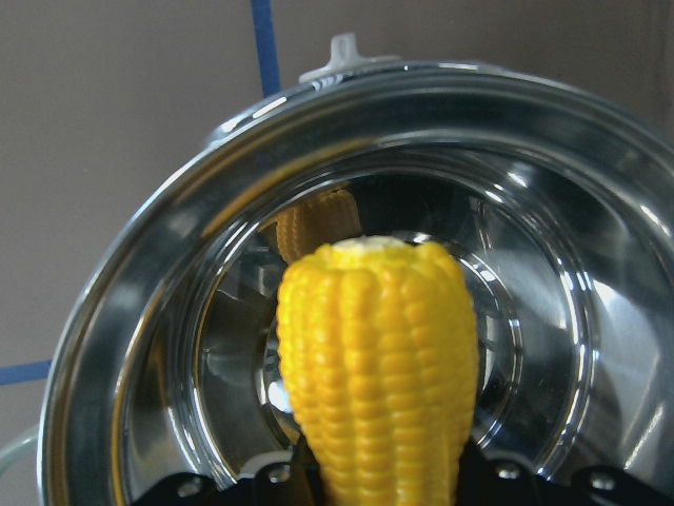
Prompt: vertical gripper-frame offset to the corn located at [377, 350]? Tell me briefly.
Response: Should be 38 mm up.

